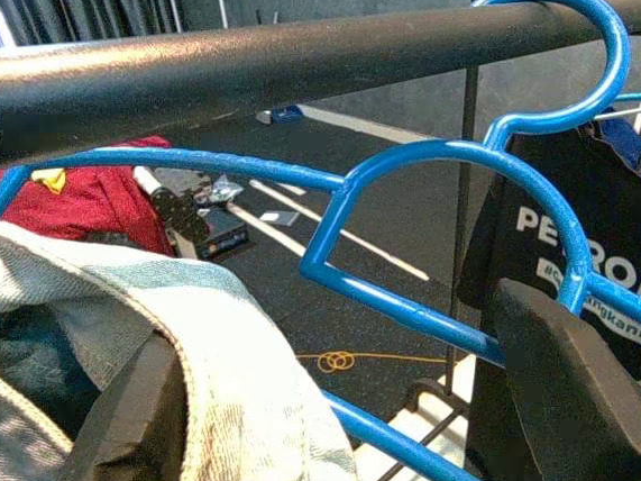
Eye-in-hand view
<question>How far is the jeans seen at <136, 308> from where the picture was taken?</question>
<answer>91 millimetres</answer>
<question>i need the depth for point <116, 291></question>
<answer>93 millimetres</answer>
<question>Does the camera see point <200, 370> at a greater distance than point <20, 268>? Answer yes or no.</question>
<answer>no</answer>
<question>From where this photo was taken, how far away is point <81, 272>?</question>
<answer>98 millimetres</answer>
